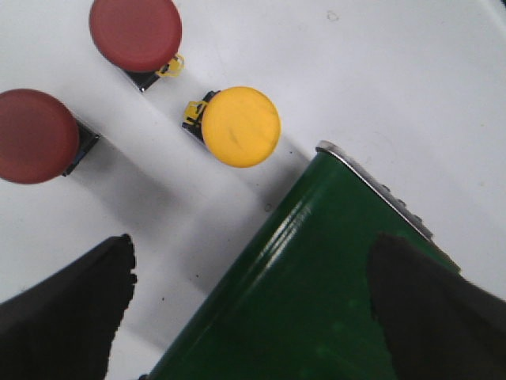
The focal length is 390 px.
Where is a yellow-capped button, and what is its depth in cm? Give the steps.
Location: (241, 123)
Opposite edges: (241, 87), (241, 166)
Apparent size = 166 - 87 = 79 px
True size ≈ 3.8 cm
Depth = focal length * true size / apparent size = 390 * 3.8 / 79 = 18.8 cm
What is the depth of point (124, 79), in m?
0.238
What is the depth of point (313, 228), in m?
0.204
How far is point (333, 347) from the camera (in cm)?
21.3
